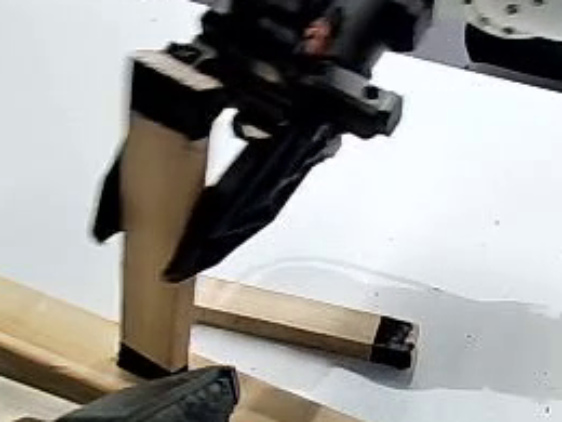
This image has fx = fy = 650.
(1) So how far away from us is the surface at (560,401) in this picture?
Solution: 0.281 metres
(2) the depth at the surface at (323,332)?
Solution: 0.297 metres
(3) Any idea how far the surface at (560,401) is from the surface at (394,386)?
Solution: 0.080 metres
